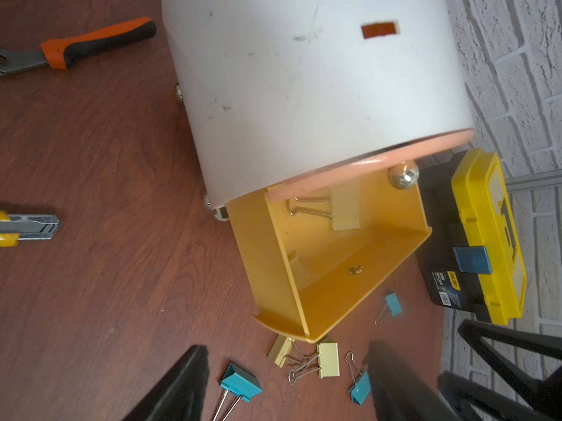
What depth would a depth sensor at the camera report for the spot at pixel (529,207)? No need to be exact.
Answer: 63 centimeters
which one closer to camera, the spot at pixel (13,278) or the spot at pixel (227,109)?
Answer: the spot at pixel (227,109)
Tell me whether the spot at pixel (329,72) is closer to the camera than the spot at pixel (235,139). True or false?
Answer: true
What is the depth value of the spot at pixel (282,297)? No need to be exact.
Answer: 17 centimeters
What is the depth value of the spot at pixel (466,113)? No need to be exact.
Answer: 16 centimeters
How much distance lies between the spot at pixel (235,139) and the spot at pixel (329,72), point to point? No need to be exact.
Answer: 7 centimeters
